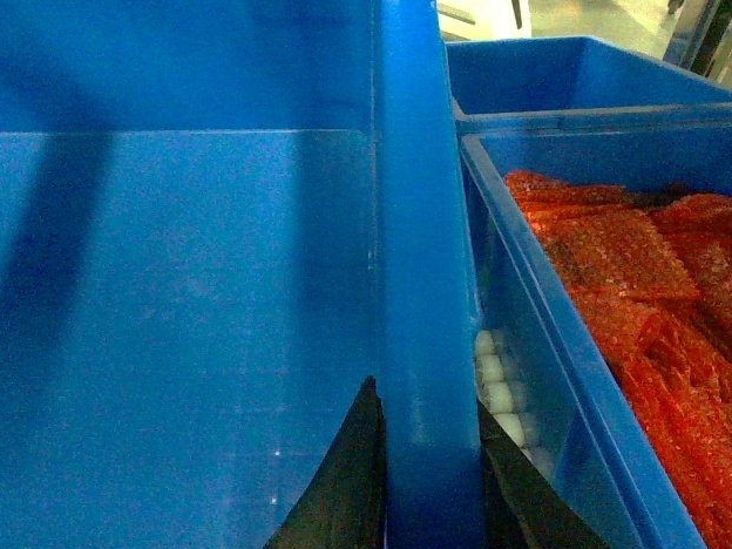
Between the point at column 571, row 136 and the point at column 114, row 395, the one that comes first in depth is the point at column 114, row 395.
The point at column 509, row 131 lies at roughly 20.4 inches from the camera.
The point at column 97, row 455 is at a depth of 9.0 inches.
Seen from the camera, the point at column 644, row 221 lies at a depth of 17.3 inches.
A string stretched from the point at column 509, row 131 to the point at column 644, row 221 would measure 6.7 inches.
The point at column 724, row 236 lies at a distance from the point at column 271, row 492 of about 20.4 inches.
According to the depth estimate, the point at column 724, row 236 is 19.0 inches from the camera.
